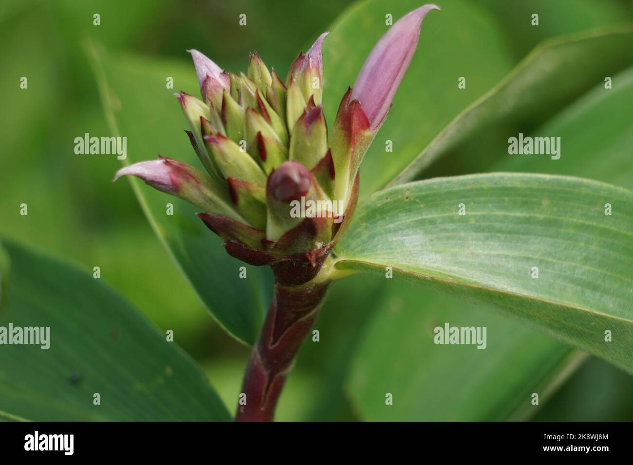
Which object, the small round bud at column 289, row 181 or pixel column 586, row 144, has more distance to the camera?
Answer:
pixel column 586, row 144
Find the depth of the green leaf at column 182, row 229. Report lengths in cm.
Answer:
28.8 cm
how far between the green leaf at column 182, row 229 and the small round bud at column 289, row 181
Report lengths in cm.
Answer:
9.0 cm
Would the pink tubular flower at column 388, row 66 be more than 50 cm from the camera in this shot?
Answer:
no
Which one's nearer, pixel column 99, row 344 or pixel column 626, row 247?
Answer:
pixel column 626, row 247
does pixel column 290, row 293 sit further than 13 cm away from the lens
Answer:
yes
